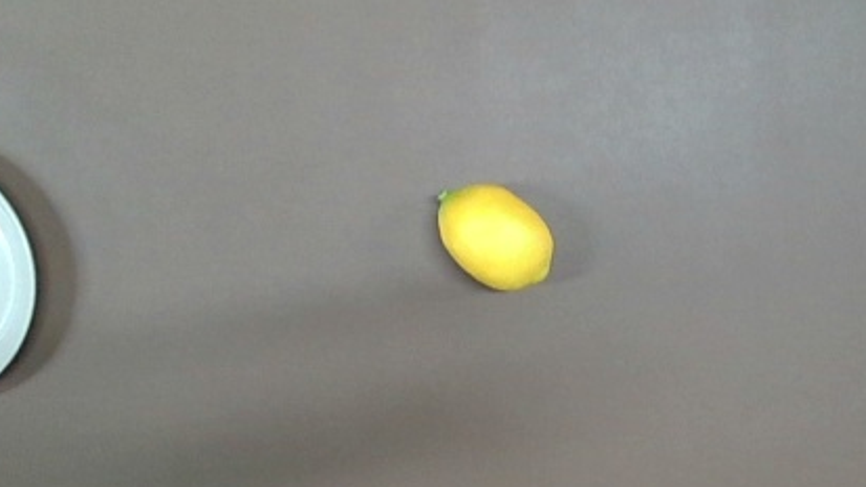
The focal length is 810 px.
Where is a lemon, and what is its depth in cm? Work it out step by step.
Pixel: (493, 234)
Edge pixels: (441, 236), (550, 236)
Size in the image = 550 − 441 = 109 px
Real size ≈ 7.6 cm
Distance = focal length × real size / size in the image = 810 × 7.6 / 109 = 56.5 cm
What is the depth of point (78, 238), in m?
0.600
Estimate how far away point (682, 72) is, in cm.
57.9
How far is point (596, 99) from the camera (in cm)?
58.4
